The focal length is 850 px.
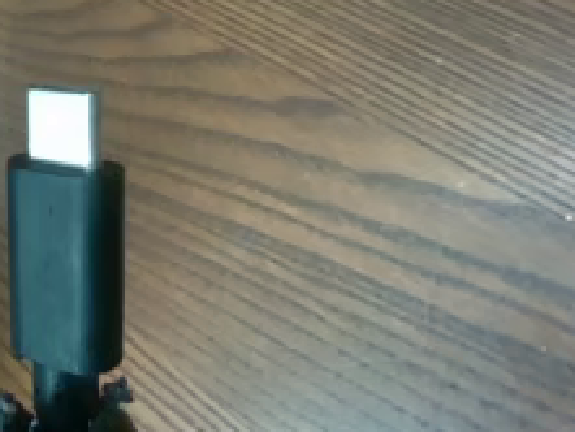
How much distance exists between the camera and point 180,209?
13.29 inches

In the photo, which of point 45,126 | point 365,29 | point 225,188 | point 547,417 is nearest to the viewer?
point 45,126

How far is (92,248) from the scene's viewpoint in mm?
82

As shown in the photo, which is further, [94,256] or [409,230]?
[409,230]

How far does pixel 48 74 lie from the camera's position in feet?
1.194

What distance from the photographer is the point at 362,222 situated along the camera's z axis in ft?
1.014

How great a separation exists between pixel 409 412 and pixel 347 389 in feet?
0.071

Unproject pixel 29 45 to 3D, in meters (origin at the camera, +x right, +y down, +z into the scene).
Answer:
(-0.116, -0.077, 0.368)

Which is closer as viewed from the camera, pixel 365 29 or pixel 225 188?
pixel 365 29

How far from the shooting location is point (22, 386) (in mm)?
367

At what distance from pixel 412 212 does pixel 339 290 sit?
3.7 cm

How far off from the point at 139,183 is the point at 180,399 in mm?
87

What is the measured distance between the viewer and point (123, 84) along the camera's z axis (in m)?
0.349

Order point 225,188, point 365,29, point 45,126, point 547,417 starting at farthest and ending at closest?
point 225,188, point 365,29, point 547,417, point 45,126

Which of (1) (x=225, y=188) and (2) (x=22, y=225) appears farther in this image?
(1) (x=225, y=188)

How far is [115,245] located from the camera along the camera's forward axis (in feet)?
0.276

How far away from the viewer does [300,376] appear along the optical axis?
31.8 centimetres

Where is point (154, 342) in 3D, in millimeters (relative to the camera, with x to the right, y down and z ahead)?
(-54, 51, 341)

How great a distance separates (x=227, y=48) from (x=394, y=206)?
0.088 m

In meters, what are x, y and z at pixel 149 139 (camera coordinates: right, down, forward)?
(-0.056, -0.031, 0.343)

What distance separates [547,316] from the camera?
0.287 metres

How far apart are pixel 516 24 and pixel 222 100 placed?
106 mm
